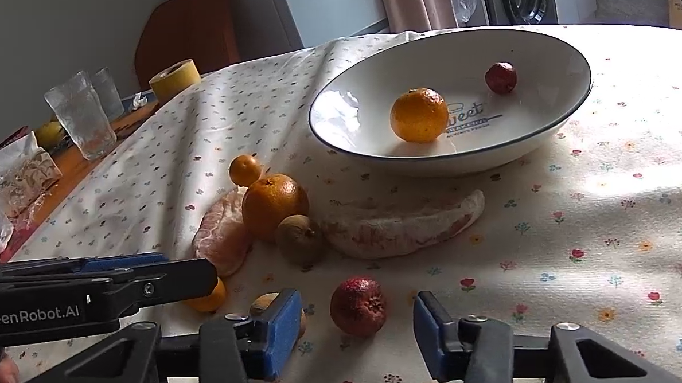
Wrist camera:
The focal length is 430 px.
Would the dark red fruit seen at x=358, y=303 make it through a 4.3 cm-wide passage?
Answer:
Yes.
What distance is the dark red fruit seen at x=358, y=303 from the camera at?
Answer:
About 18.0 cm.
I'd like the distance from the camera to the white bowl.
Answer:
About 28.2 cm.
